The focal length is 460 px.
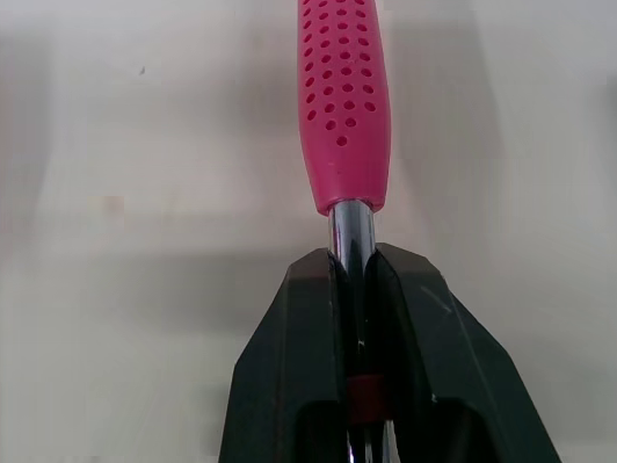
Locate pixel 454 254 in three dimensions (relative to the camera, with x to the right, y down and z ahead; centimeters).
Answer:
(3.7, 0.6, 11.5)

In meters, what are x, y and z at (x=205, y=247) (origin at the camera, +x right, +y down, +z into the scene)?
(-0.026, 0.004, 0.116)

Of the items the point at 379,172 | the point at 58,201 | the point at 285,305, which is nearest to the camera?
the point at 285,305

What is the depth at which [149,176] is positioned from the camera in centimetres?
12.3

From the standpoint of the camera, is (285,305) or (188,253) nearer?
(285,305)

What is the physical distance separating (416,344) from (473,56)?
110mm

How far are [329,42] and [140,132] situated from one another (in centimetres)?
6.0

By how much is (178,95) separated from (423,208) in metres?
0.078

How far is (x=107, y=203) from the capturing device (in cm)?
12.1

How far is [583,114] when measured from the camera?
132 millimetres

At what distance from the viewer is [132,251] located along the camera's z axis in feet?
0.380

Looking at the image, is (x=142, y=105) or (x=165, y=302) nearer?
(x=165, y=302)

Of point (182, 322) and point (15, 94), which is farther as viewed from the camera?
point (15, 94)

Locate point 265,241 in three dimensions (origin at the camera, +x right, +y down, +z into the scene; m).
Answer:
(-0.011, 0.003, 0.115)

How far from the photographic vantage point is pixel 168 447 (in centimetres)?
10.0

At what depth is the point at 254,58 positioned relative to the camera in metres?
0.137

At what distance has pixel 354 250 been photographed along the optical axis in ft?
0.297

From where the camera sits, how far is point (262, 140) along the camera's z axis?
0.126m

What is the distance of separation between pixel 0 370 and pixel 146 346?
0.113ft

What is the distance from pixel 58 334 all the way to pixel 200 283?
3.6 centimetres

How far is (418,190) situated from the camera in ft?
0.396

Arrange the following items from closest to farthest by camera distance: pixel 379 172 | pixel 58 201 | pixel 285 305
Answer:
pixel 285 305
pixel 379 172
pixel 58 201

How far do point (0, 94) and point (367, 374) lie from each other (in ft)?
0.436
